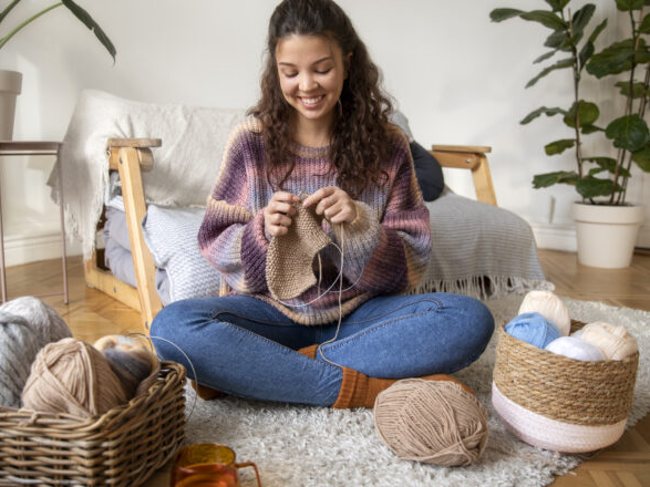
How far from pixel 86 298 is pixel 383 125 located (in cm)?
120

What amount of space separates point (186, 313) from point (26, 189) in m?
1.63

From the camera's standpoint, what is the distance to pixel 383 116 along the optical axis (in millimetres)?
1170

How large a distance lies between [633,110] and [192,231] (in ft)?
7.28

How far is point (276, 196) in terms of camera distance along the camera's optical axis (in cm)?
97

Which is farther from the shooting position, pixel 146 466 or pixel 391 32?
pixel 391 32

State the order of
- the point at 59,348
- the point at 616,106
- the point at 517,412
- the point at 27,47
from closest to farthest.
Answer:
the point at 59,348 < the point at 517,412 < the point at 27,47 < the point at 616,106

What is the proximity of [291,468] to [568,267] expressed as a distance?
1911mm

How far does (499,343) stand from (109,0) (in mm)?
2151

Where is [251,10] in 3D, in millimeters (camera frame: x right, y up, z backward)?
(-317, 1013, -2582)

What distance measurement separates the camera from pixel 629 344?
2.89 ft

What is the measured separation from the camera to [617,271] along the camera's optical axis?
235 cm

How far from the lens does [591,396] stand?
851 mm

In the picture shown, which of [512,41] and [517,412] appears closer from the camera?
[517,412]

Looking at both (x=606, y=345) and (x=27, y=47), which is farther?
(x=27, y=47)

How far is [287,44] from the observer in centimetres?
102

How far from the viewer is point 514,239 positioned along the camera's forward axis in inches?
71.8

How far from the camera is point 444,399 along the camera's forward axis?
864mm

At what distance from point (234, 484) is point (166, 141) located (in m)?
1.36

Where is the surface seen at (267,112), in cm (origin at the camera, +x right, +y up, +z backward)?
(-11, 25, -114)

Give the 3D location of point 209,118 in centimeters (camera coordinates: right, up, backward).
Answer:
(-38, 42, -199)

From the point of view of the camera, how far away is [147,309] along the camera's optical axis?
1414 millimetres

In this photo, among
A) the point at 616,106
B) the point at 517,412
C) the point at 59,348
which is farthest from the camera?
the point at 616,106
